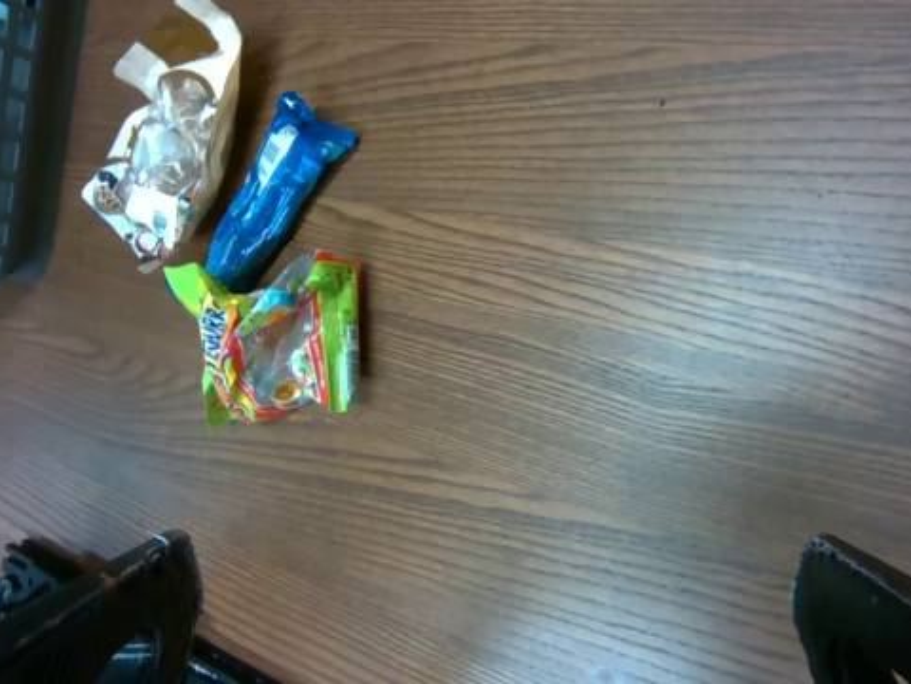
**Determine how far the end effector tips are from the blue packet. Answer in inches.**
15.8 in.

